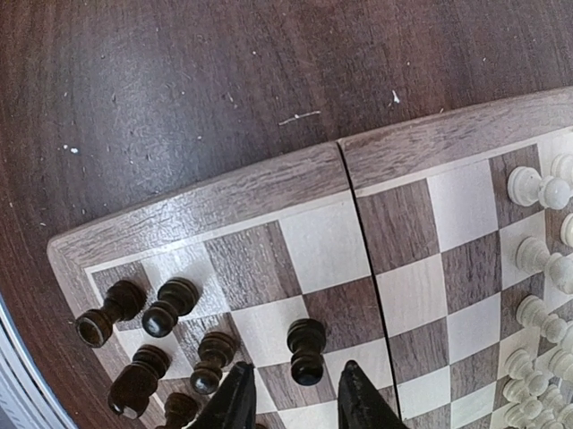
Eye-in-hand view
I need the depth offset of the spot at column 149, row 85 relative to the dark pawn at column 307, row 348, please. 2.1 cm.
Depth of the spot at column 111, row 27 from the viewer? 11.7 cm.
The spot at column 206, row 240 is how far from the camera? 11.0 cm.
Checking: how far is the spot at column 389, row 189 from my camera right now? 10.5 cm.
I want to know how far the spot at column 98, row 290 is from the camera. 11.6 cm.
